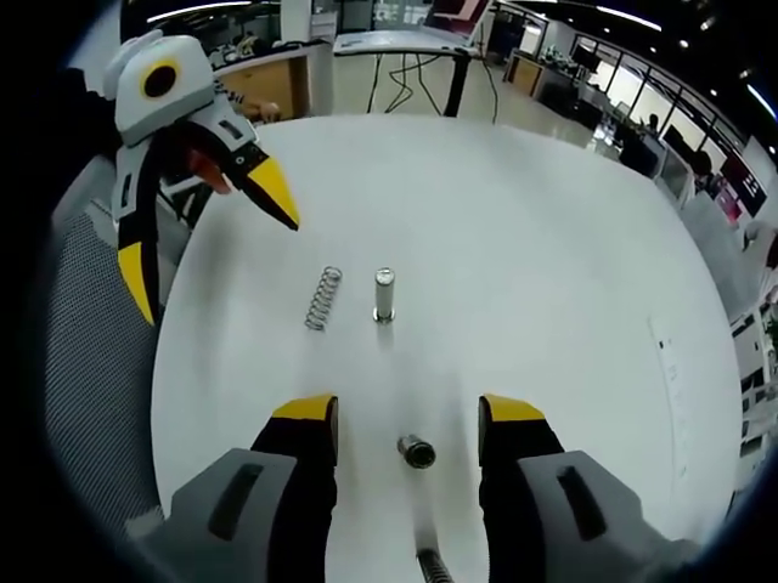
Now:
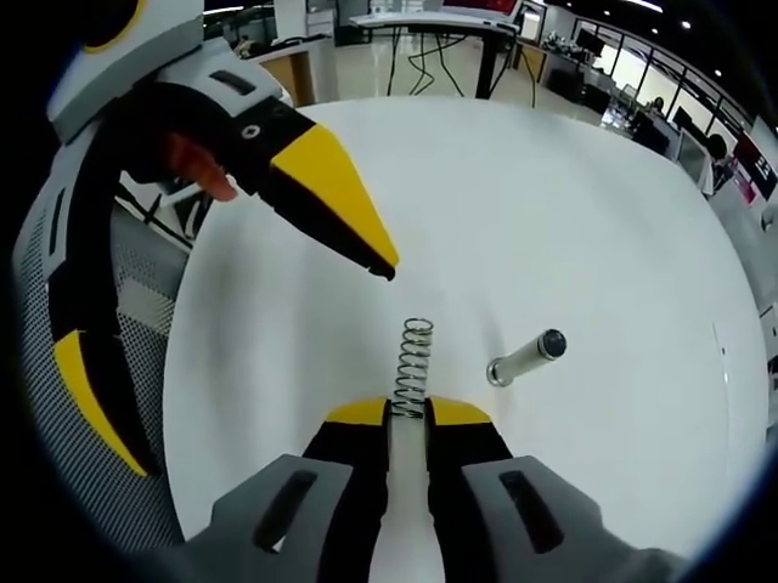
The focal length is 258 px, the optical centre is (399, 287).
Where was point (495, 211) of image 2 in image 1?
[415, 208]
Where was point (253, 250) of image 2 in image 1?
[241, 229]
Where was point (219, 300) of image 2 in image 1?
[215, 260]
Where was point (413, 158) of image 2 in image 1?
[364, 168]
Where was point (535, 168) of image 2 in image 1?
[465, 175]
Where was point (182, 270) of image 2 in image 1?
[186, 243]
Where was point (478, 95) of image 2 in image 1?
[446, 113]
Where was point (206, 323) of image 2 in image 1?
[204, 275]
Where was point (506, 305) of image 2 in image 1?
[405, 270]
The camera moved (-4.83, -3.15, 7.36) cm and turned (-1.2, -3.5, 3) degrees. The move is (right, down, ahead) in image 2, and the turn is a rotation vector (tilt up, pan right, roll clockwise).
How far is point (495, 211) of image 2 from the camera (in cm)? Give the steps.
Match in image 1: (415, 208)
Lens distortion: too large to triangulate
Estimated depth ≈ 19.1 cm
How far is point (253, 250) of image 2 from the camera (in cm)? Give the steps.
Match in image 1: (241, 229)
Lens distortion: too large to triangulate
Estimated depth ≈ 17.0 cm
